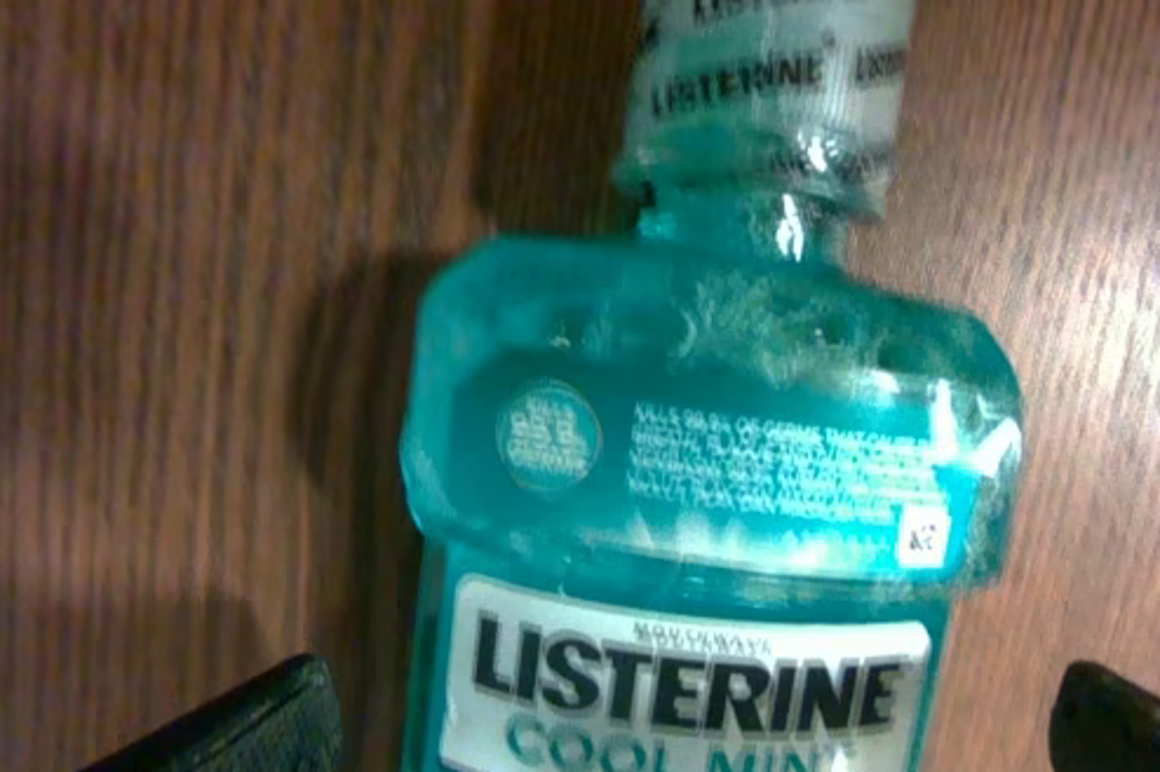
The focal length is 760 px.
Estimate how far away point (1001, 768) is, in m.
0.131
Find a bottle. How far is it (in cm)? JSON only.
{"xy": [710, 442], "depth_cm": 7.8}
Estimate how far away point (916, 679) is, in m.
0.091
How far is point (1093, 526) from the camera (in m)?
0.126
